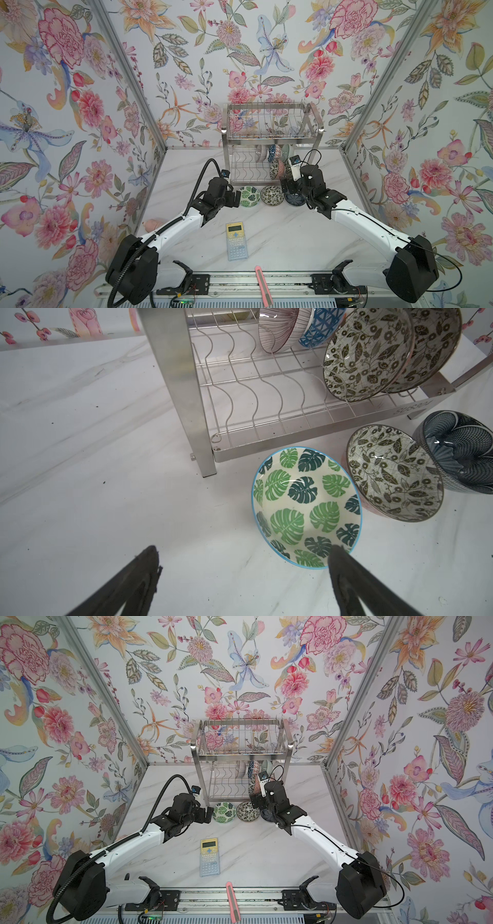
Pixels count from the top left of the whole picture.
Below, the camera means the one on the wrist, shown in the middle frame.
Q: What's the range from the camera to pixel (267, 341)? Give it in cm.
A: Depth: 32 centimetres.
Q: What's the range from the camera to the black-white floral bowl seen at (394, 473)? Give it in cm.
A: Looks like 25 centimetres.
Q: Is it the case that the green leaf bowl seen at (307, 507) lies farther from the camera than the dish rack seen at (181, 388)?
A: Yes
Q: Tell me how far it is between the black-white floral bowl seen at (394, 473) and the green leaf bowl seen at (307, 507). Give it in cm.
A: Just about 14 centimetres.
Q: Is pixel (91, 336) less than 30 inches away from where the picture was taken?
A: Yes
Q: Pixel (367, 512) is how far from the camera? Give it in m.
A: 0.25 metres, roughly.
